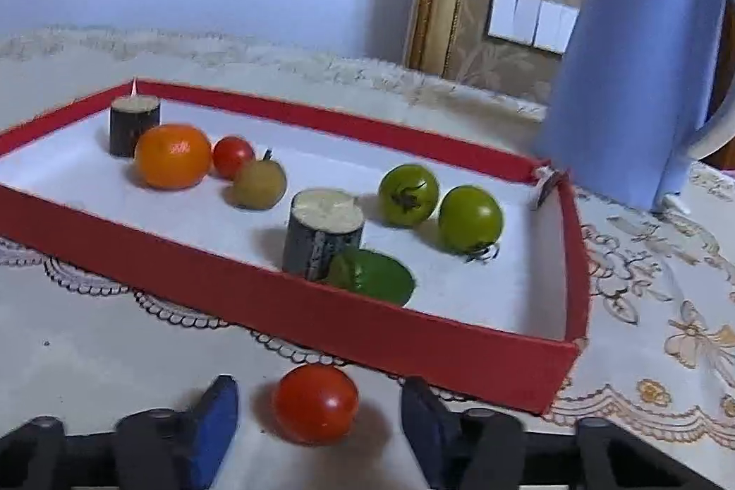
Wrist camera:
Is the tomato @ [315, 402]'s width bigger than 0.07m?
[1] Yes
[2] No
[2]
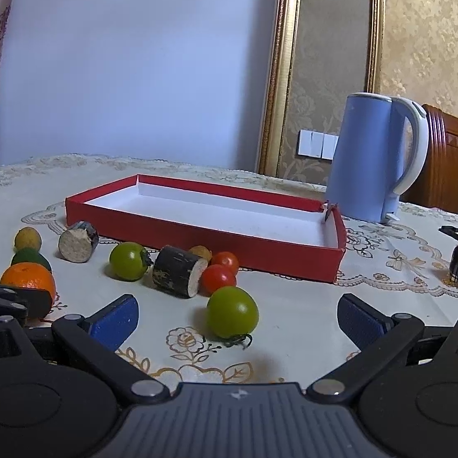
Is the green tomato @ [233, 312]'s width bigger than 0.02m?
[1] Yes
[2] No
[1]
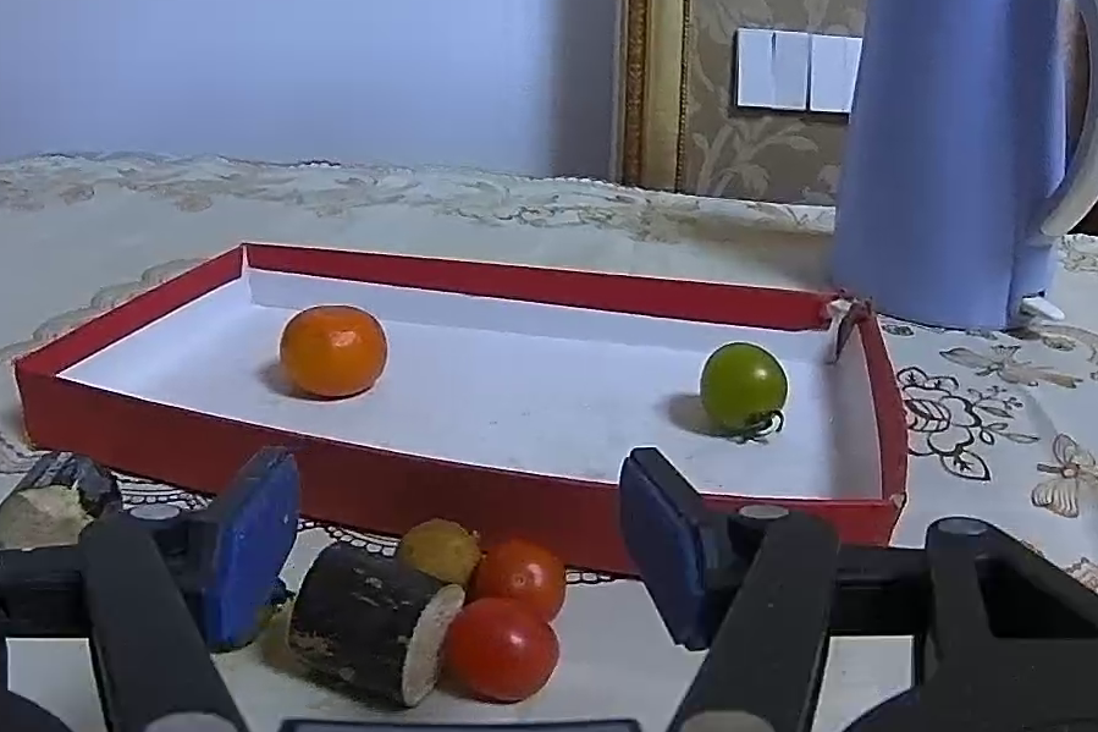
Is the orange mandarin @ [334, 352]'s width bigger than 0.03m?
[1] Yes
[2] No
[1]
